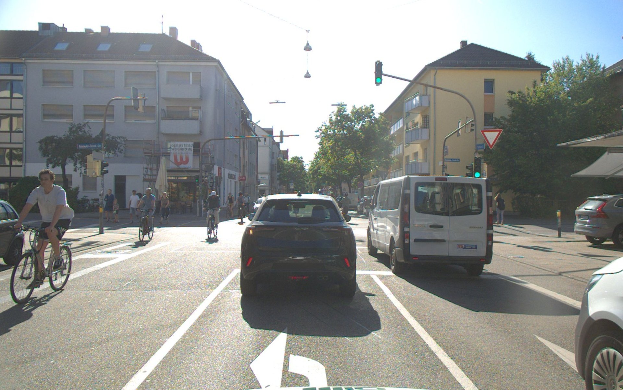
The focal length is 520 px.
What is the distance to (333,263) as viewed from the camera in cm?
750

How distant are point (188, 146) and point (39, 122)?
1350cm

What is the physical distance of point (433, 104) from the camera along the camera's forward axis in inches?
1778

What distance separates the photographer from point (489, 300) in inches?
317

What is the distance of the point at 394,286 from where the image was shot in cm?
902

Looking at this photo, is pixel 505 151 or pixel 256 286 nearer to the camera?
pixel 256 286

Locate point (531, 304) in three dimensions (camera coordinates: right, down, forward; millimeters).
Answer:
(3204, 1600, 7832)

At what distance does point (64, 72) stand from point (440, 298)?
44.8 metres

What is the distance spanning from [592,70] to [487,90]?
8874mm

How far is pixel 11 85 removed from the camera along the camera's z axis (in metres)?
46.3

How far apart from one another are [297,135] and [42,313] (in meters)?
31.5

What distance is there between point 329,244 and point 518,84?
42.7 meters

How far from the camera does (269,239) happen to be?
757 centimetres

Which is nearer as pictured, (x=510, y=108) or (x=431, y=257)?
(x=431, y=257)

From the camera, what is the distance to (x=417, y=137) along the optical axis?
150ft

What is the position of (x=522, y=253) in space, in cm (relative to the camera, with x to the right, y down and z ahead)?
(593, 168, 1506)

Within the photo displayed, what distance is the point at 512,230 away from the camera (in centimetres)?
2499

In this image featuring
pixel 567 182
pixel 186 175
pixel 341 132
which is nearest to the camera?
pixel 567 182

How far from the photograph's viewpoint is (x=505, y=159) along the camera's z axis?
148 feet

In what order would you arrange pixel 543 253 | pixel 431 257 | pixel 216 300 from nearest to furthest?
pixel 216 300, pixel 431 257, pixel 543 253

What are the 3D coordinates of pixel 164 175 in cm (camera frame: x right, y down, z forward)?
(-1161, -115, 4005)

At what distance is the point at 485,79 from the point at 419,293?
40.8 m

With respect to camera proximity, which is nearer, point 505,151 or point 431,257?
point 431,257
